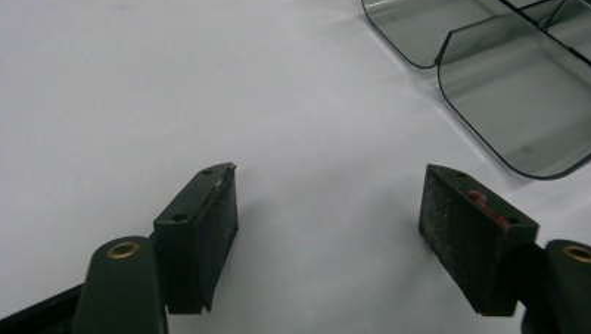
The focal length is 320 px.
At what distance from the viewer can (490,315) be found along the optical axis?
0.209 ft

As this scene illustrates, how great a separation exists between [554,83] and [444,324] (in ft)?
0.39

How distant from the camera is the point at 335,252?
10.3cm

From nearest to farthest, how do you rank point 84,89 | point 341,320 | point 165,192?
point 341,320 < point 165,192 < point 84,89

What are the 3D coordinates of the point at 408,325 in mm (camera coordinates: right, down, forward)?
(33, 46, 91)

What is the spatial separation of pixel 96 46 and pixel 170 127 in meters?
0.07

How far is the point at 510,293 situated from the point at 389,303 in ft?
0.13

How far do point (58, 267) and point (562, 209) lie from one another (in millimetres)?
168

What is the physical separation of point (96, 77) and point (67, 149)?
0.126 ft

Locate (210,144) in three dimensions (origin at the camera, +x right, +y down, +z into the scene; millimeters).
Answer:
(-33, -9, 124)

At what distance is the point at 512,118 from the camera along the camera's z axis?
0.13 metres

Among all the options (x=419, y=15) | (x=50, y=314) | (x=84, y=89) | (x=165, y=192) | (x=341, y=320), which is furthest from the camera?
(x=419, y=15)

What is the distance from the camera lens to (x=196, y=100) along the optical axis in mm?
136

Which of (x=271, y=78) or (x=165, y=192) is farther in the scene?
(x=271, y=78)

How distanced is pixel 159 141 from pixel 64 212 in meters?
0.04

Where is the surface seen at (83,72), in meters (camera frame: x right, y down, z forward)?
(-0.095, -0.042, 0.144)

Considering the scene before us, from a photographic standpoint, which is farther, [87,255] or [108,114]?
[108,114]

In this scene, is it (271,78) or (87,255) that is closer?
(87,255)

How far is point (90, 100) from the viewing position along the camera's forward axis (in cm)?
13.6

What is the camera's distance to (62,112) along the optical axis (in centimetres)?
13.3

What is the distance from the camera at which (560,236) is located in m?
0.10

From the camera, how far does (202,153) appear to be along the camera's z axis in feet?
0.40

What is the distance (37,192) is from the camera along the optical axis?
0.11 meters
